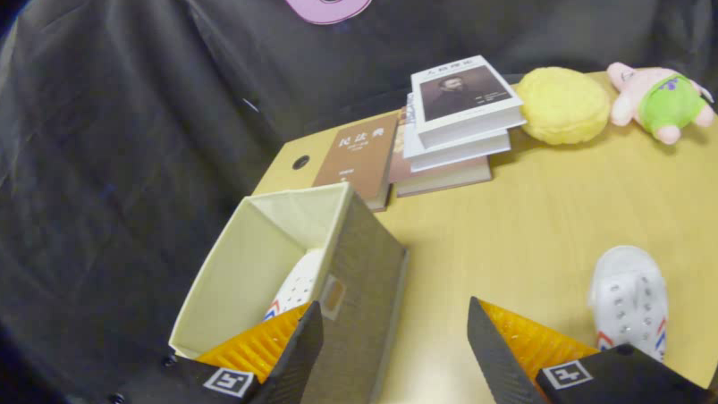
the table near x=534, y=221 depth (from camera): 0.35m
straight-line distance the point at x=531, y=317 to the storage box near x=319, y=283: 0.24m
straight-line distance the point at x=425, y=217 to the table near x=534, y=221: 0.17m
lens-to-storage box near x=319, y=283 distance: 0.24m
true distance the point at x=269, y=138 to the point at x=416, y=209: 0.82m
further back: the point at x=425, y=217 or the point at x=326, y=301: the point at x=425, y=217
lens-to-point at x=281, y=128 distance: 1.10m
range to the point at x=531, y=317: 0.27m
